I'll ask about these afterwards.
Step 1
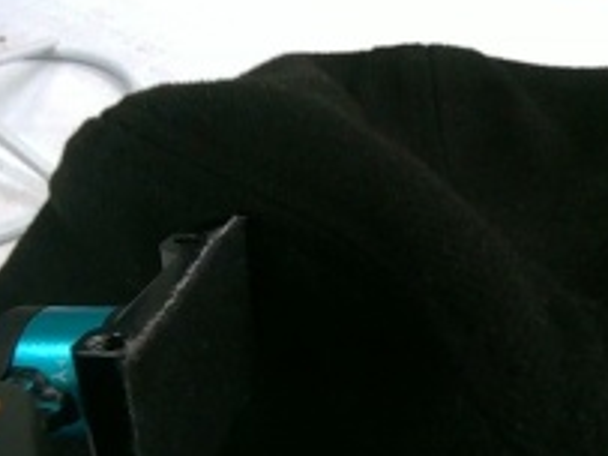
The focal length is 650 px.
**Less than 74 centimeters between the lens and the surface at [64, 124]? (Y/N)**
Y

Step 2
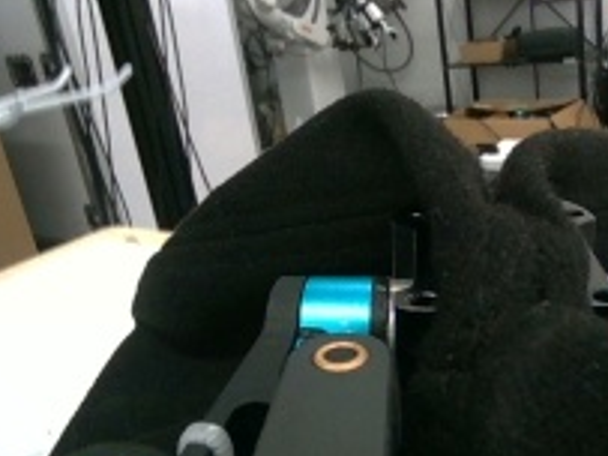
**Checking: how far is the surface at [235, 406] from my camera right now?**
The range from the camera to the surface at [235, 406] is 7.6 centimeters.

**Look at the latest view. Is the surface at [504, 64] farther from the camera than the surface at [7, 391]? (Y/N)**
Y

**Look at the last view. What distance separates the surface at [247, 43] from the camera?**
The surface at [247, 43] is at a depth of 303.1 centimeters.

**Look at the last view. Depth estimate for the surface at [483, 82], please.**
The surface at [483, 82] is at a depth of 319.7 centimeters.

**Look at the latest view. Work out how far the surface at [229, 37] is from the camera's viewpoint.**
The camera sees the surface at [229, 37] at a depth of 260.9 centimeters.

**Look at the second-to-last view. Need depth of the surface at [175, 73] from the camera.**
Along the camera's viewing axis, the surface at [175, 73] is 32.5 centimeters out.

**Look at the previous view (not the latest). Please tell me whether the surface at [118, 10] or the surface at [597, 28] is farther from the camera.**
Looking at the surface at [118, 10] and the surface at [597, 28], the one further back is the surface at [118, 10].

